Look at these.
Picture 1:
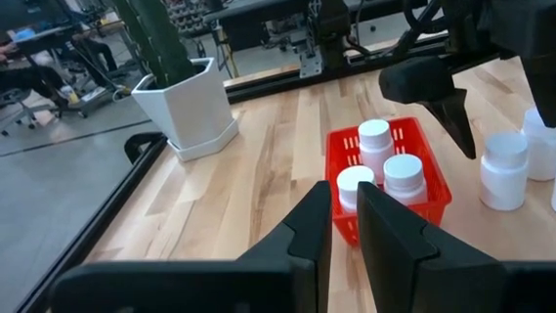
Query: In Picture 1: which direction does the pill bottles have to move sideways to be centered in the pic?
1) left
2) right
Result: 1)
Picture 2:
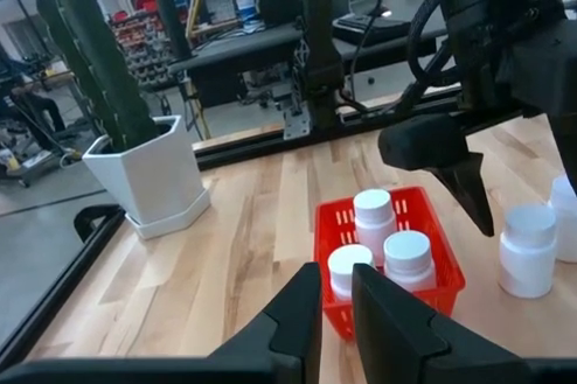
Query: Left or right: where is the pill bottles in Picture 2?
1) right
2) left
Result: 1)
